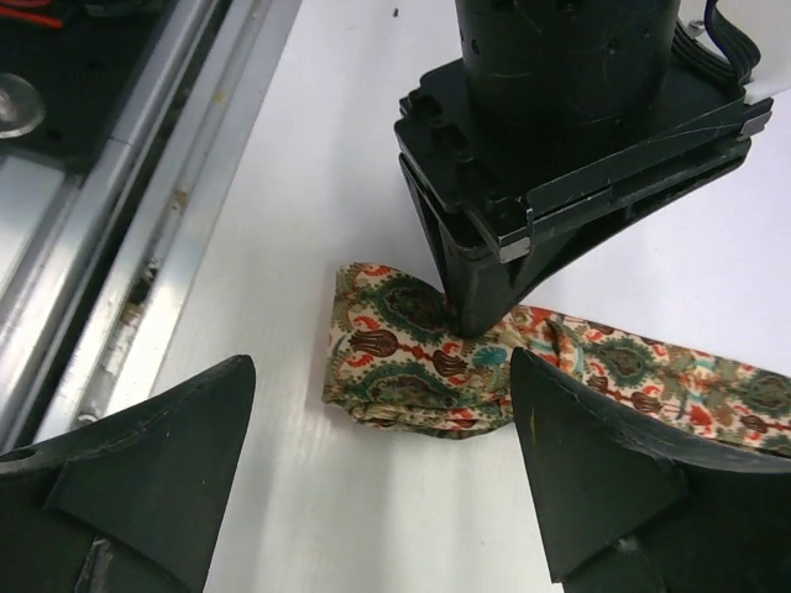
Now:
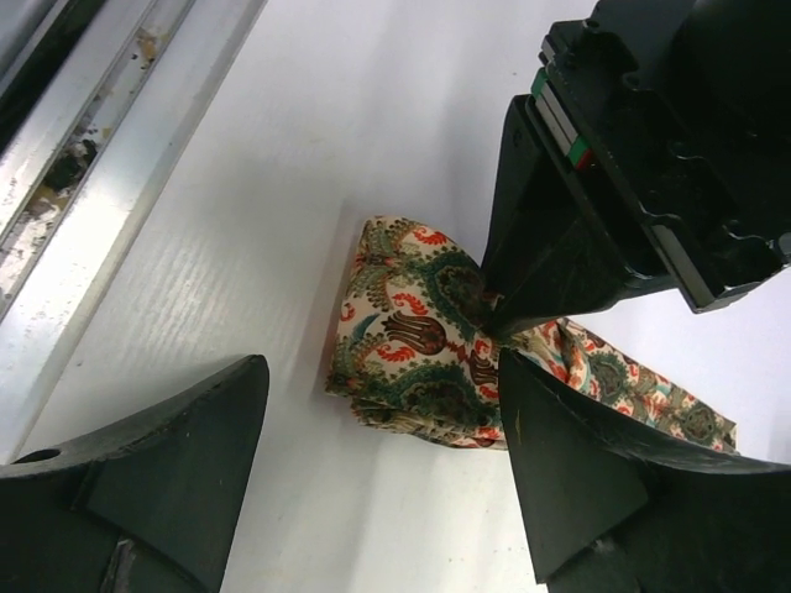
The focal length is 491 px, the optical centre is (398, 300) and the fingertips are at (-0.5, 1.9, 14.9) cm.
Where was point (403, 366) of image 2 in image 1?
[366, 368]
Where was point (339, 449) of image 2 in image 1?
[356, 451]
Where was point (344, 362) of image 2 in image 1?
[326, 374]
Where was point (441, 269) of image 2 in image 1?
[388, 292]
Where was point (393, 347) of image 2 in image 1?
[357, 356]
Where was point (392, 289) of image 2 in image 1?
[352, 315]
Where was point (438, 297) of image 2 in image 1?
[387, 313]
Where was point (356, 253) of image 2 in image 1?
[334, 297]
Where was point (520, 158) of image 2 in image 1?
[414, 195]
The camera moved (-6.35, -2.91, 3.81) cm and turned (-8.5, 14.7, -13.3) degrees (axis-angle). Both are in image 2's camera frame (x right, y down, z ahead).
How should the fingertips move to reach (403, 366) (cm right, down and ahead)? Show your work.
In image 1: (366, 368)
Lens distortion: small
Corrected for the turn = (366, 368) rotated by (8.5, -14.7, 13.3) degrees = (229, 272)
Disparity in x = 229 - 403 = -174 px
Pixels from centre = 229 - 398 = -169 px
Depth = (focal length × move right - pixels from centre × move ahead) / disparity = (491 × (-6.35) - (-169) × 3.81) / (-174) = (-3117.85 - (-643.89)) / (-174) = -2473.96 / (-174) = 14.2 cm
Right of the camera = (x - centre x) × depth / focal length = (403 - 398) × 14.2 / 491 = 0.1 cm
Down from the camera = (y - centre y) × depth / focal length = (366 - 300) × 14.2 / 491 = 1.9 cm
From the fingertips = (right, down, depth) - fingertips = (0.1, 1.9, 14.2) - (-0.5, 1.9, 14.9) = (0.6, 0.0, -0.7) cm
Between the fingers? yes
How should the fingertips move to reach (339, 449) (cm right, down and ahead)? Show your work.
In image 1: (356, 451)
Lens distortion: small
Corrected for the turn = (356, 451) rotated by (8.5, -14.7, 13.3) degrees = (201, 353)
Disparity in x = 201 - 339 = -138 px
Pixels from centre = 201 - 398 = -197 px
Depth = (focal length × move right - pixels from centre × move ahead) / disparity = (491 × (-6.35) - (-197) × 3.81) / (-138) = (-3117.85 - (-750.57)) / (-138) = -2367.28 / (-138) = 17.2 cm
Right of the camera = (x - centre x) × depth / focal length = (339 - 398) × 17.2 / 491 = -2.1 cm
Down from the camera = (y - centre y) × depth / focal length = (449 - 300) × 17.2 / 491 = 5.2 cm
From the fingertips = (right, down, depth) - fingertips = (-2.1, 5.2, 17.2) - (-0.5, 1.9, 14.9) = (-1.6, 3.3, 2.3) cm
Between the fingers? no
